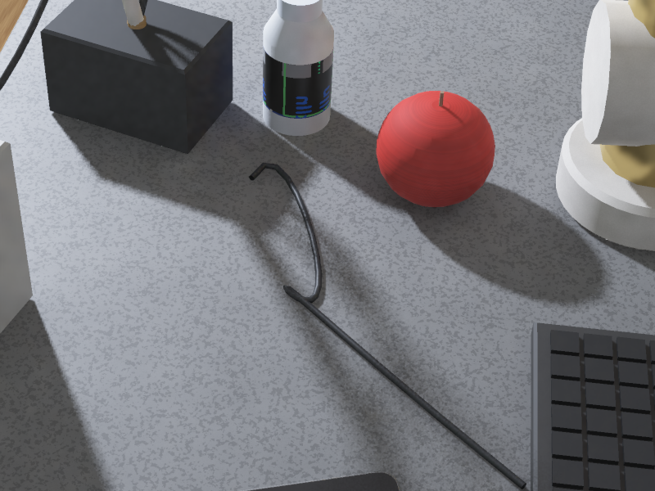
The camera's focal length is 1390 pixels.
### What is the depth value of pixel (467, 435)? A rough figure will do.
Approx. 76 cm.

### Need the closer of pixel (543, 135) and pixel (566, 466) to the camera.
Pixel (566, 466).

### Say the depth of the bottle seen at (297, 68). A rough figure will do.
Approx. 91 cm.

